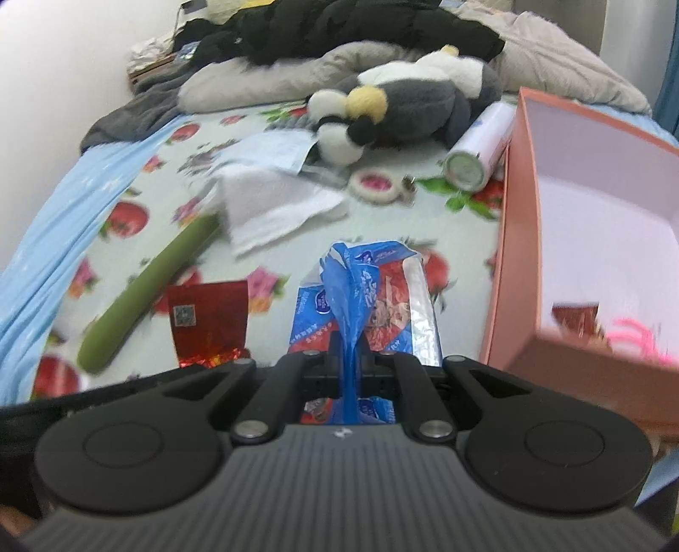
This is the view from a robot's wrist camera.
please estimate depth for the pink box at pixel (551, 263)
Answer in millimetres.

About 272 mm

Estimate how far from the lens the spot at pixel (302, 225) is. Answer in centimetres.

About 34 cm

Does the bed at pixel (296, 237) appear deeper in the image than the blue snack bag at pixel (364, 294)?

Yes

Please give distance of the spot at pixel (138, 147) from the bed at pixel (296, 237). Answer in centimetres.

About 51 cm

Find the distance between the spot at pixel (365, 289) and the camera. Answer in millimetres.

About 161 mm

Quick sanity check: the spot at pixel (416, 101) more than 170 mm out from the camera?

Yes

